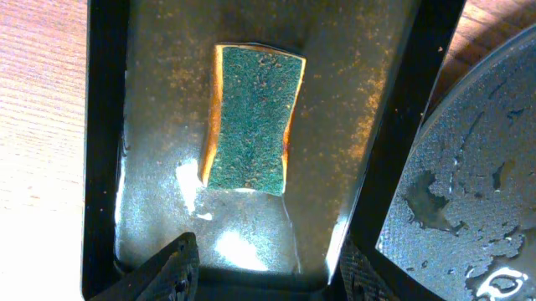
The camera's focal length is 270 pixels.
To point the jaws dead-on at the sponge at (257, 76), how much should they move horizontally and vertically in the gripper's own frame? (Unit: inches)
left 0.3 inches and up 1.7 inches
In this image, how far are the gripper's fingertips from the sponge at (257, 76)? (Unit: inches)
3.8 inches
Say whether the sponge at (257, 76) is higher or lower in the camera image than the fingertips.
higher
